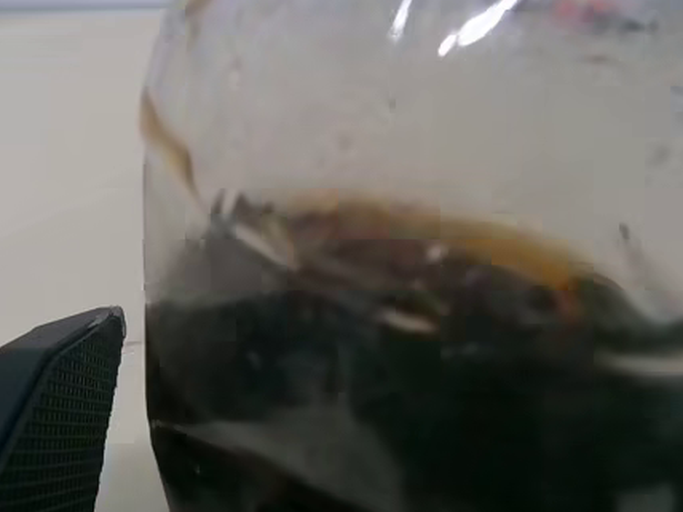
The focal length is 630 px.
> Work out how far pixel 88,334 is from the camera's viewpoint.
8.2 centimetres
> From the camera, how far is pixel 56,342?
7.6 centimetres
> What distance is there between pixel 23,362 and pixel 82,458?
1.6 centimetres
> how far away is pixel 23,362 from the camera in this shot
7.1 centimetres
